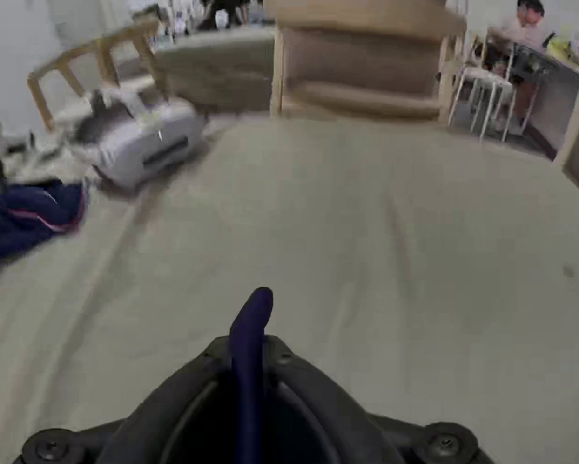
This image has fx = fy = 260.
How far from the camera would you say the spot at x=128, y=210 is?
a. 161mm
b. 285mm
b
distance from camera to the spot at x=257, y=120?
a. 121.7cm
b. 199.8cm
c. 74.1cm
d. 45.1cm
d
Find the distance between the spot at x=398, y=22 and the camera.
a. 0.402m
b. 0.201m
a
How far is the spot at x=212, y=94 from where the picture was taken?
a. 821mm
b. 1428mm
b
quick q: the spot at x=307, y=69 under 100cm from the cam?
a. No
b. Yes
b
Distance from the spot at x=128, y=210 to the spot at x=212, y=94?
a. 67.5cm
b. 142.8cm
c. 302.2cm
b
